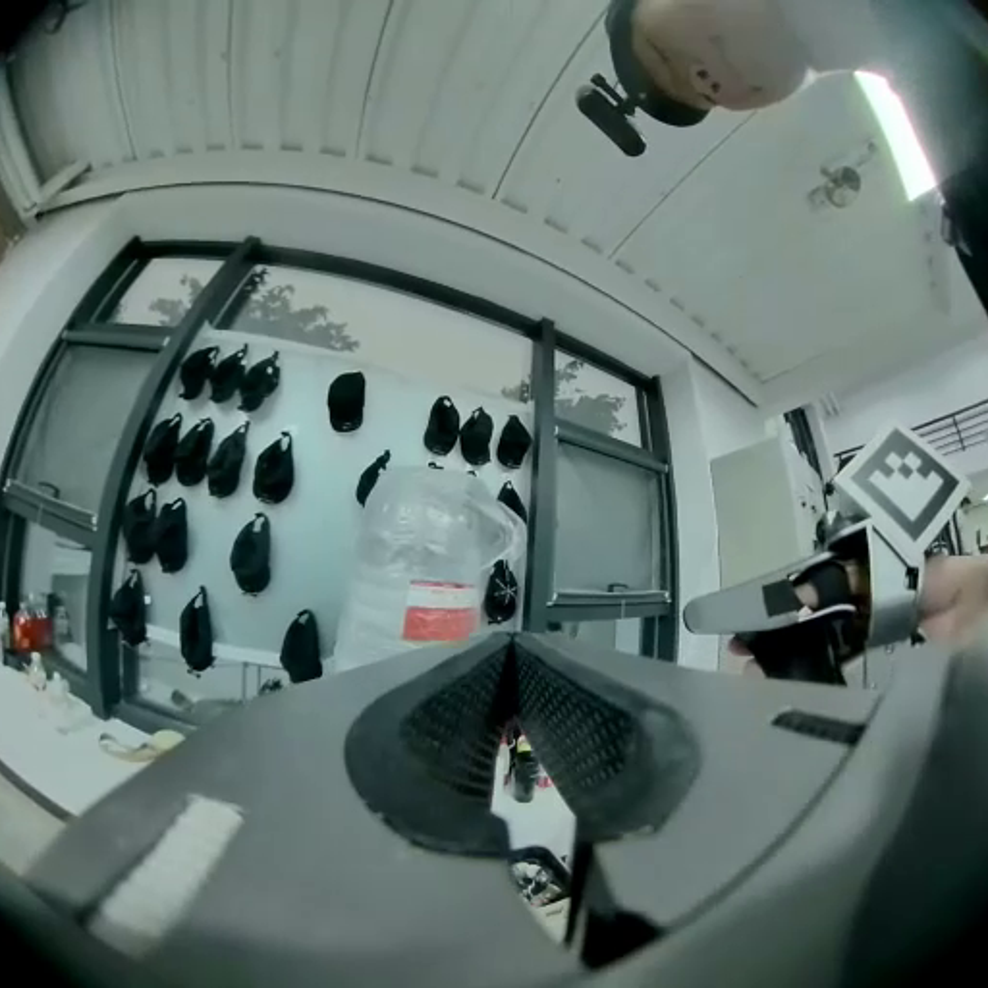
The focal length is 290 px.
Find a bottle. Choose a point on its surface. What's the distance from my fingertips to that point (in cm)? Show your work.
Where the fingertips would meet: at (524, 623), depth: about 11.0 cm
Bottle: at (429, 560), depth: about 46.7 cm
Ahead = object depth - fingertip depth = 46.7 - 11.0 = 35.7 cm
Right of the fingertips: about -13.3 cm
Down from the fingertips: about 6.4 cm
Total distance = sqrt(ahead^2 + right^2 + down^2) = sqrt(35.7^2 + (-13.3)^2 + 6.4^2) = 38.6 cm
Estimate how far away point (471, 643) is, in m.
0.099
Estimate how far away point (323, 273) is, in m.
1.148
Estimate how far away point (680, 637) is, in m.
1.382
